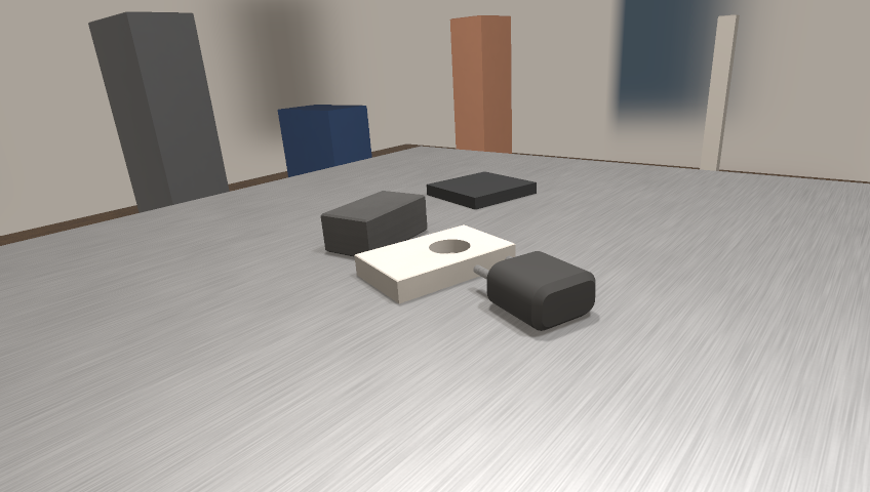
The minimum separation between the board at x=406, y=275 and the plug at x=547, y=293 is 1.0 cm.
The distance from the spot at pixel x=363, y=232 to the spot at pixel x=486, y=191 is 13.6 cm.
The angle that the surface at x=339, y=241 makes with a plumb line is 0°.
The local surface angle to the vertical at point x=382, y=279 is 1°.
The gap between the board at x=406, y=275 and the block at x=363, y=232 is 1.4 cm.
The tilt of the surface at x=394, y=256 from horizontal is 0°.
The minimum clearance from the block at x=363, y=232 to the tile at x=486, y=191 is 5.5 cm.
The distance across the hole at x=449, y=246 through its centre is 2.3 cm.
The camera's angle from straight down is 70°.
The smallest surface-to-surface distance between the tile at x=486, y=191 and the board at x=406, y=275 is 7.2 cm.
